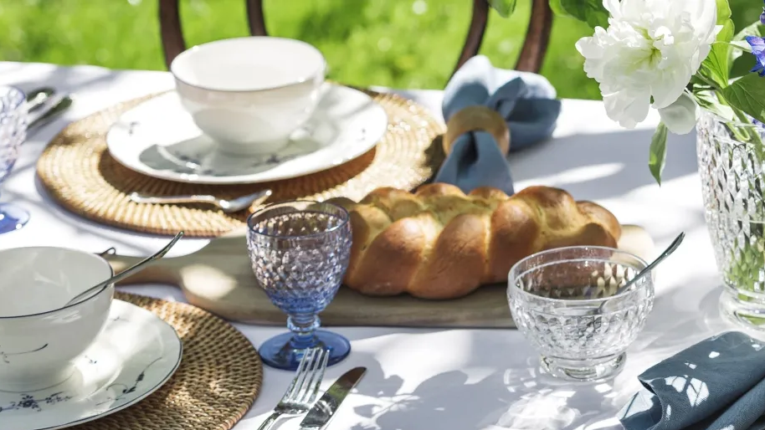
<question>What is the real-world size of the wicker placemat under plate seen at column 111, row 180 at its longest? [feet]</question>
<answer>Roughly 1.3 feet at its longest.</answer>
<question>For my depth test, please say which of the folded blue napkin on plate seen at column 685, row 423 and the wicker placemat under plate seen at column 111, row 180 is the farther object.</question>
<answer>Farther: the wicker placemat under plate</answer>
